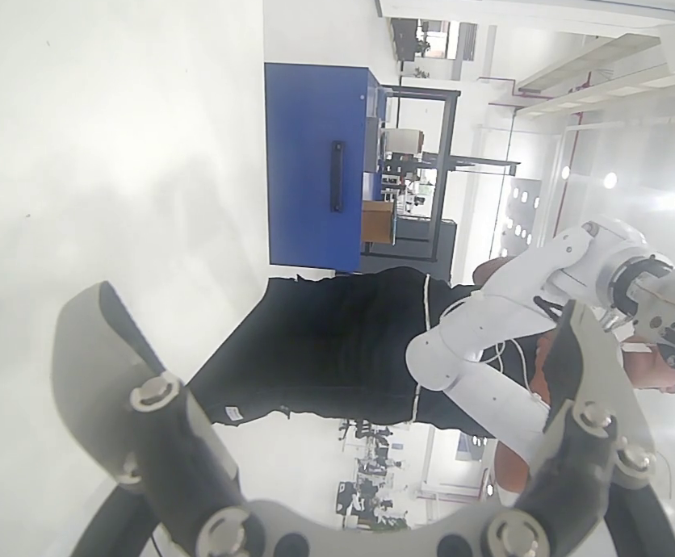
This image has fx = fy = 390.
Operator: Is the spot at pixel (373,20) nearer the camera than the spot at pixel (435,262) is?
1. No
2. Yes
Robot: 1
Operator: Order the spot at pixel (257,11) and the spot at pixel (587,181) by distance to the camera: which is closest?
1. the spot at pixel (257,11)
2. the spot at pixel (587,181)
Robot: 1
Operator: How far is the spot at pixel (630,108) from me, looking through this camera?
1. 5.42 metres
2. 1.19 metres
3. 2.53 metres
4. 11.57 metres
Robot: 1
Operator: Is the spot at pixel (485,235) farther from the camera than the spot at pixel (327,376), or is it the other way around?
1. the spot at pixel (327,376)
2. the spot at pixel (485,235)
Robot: 2
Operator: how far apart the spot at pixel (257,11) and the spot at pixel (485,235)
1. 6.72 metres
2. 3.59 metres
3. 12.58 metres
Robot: 1
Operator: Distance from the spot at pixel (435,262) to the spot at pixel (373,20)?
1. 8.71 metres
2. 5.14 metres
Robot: 2
